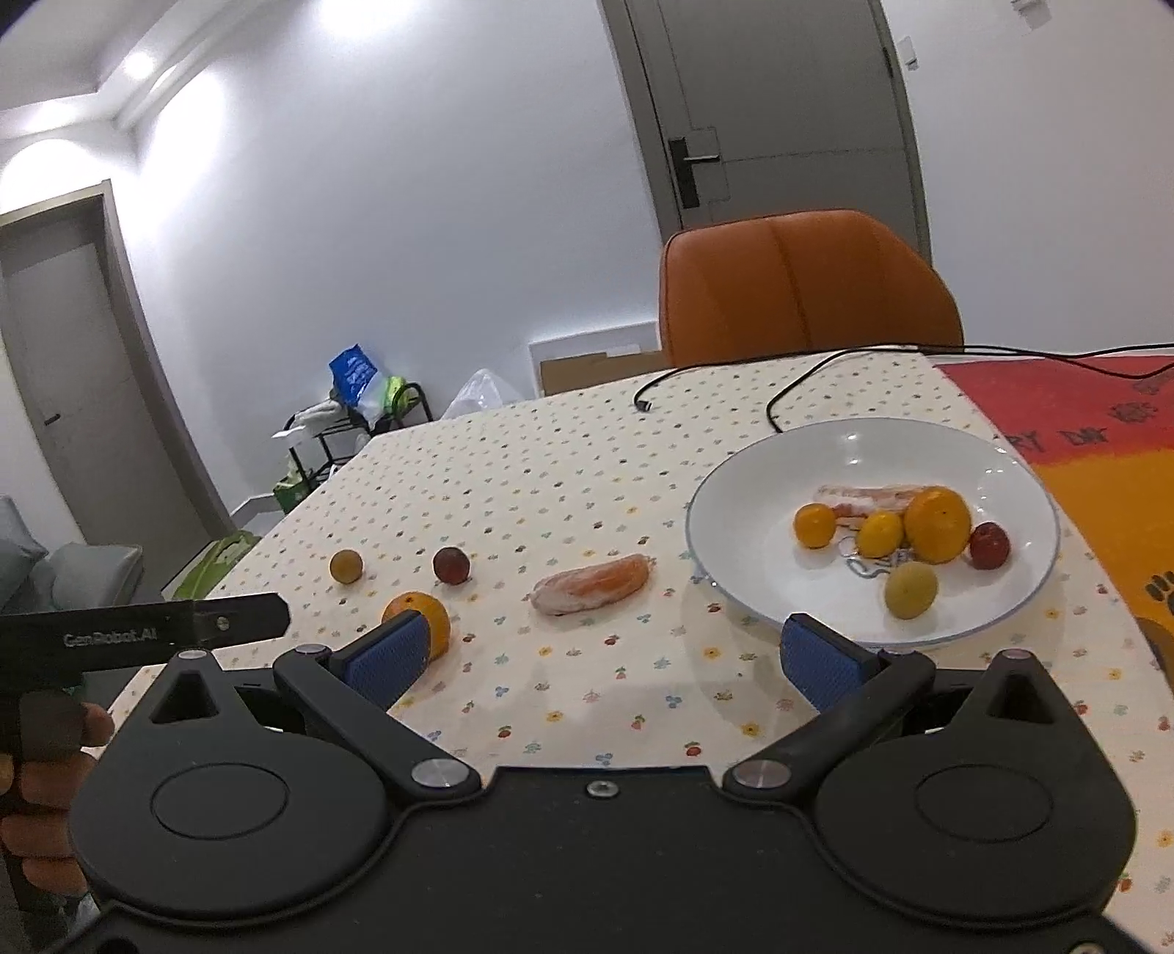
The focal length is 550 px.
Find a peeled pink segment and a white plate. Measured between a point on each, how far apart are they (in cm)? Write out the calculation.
Peeled pink segment: at (588, 588), depth ~ 30.0 cm
White plate: at (743, 508), depth ~ 32.3 cm
Gap across the image ~ 10.2 cm
Depth gap = 32.3 - 30.0 = 2.3 cm
Straight-line distance = sqrt(gap across the image**2 + depth gap**2) = sqrt(10.2**2 + 2.3**2) = 10.5 cm
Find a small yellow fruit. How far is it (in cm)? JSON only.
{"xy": [882, 531], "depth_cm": 26.7}
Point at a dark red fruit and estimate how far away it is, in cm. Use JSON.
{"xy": [988, 541], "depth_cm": 23.2}
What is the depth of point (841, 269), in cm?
70.9
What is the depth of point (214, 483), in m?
2.375
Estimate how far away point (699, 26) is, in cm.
123.5
